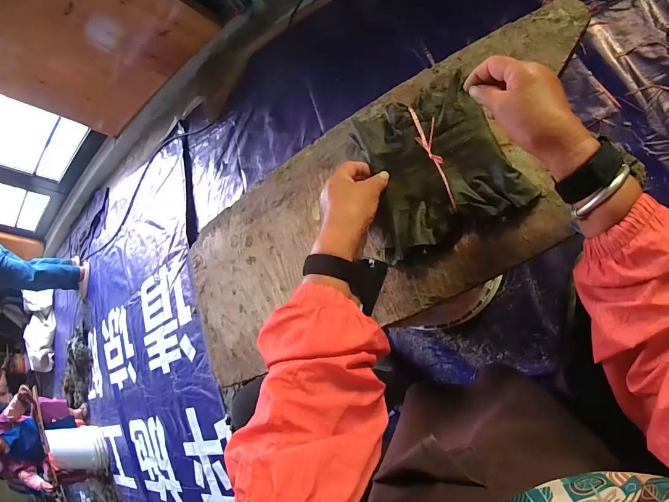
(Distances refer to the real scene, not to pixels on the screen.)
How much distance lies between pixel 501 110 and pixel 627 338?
21.4cm

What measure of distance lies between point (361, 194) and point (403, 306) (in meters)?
0.145

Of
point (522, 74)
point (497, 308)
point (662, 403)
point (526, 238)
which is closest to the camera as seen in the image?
point (662, 403)

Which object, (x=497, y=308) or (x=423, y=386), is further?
(x=497, y=308)

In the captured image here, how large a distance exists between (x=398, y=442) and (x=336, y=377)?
19.1cm

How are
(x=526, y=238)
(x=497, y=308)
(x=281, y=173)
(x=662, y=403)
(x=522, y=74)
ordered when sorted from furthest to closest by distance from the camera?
(x=497, y=308) → (x=281, y=173) → (x=526, y=238) → (x=522, y=74) → (x=662, y=403)

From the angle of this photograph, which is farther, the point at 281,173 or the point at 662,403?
the point at 281,173

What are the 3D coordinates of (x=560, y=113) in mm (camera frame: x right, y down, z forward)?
(174, -107, 243)

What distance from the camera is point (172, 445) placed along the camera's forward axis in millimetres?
1376

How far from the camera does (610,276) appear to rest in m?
0.240

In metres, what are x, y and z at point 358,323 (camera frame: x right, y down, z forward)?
(0.021, 0.066, 0.342)

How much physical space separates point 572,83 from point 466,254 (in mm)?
604

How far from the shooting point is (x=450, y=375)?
765 millimetres

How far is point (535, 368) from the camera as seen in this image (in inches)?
26.37

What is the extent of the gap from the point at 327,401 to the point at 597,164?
0.288 m

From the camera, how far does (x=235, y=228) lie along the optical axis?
2.099 ft

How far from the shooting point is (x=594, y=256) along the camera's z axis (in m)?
0.255

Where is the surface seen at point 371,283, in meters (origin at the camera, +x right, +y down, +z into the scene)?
(0.042, 0.036, 0.424)

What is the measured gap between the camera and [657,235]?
205 millimetres

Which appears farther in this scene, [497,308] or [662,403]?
[497,308]

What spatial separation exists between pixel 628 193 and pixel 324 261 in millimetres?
288

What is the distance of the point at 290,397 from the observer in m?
0.294

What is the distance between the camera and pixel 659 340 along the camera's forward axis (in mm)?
205
